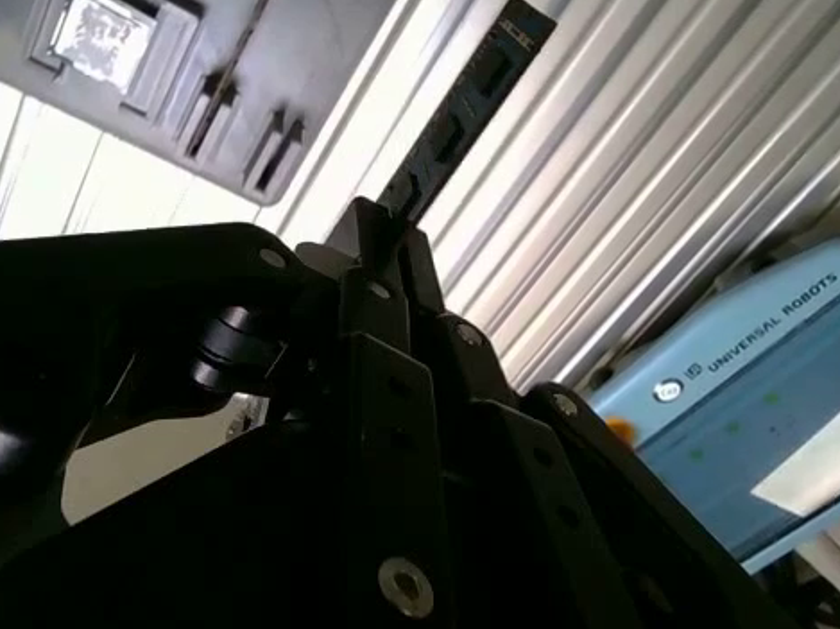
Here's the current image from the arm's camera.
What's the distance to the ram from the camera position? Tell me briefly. 14 cm, roughly.
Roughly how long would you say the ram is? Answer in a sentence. My estimate is 5 cm.
